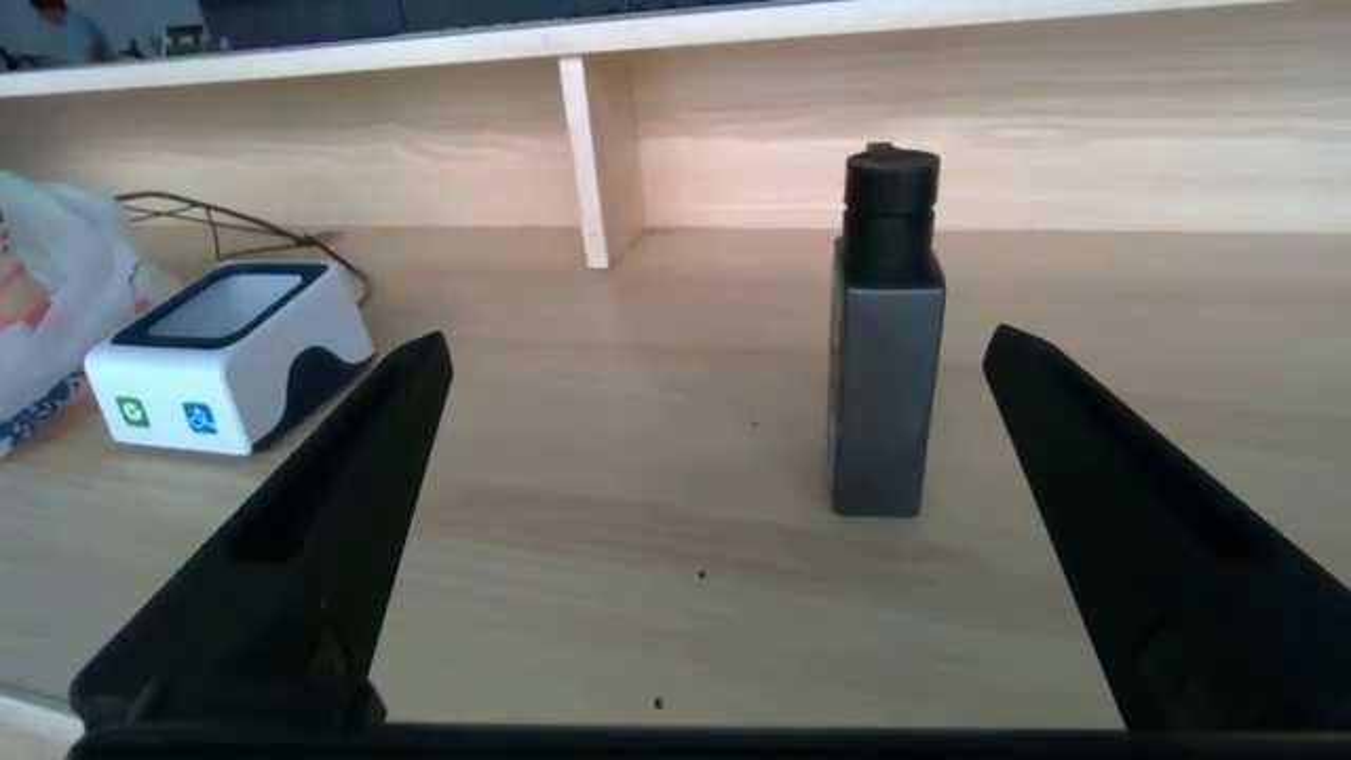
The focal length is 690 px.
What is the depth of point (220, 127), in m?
0.727
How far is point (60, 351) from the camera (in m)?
0.405
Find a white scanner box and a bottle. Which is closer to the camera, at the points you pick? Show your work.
White scanner box: at (212, 364), depth ≈ 34.0 cm
Bottle: at (883, 347), depth ≈ 23.8 cm
Comparison: 23.8 < 34.0
Closer to the camera: bottle
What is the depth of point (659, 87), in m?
0.558
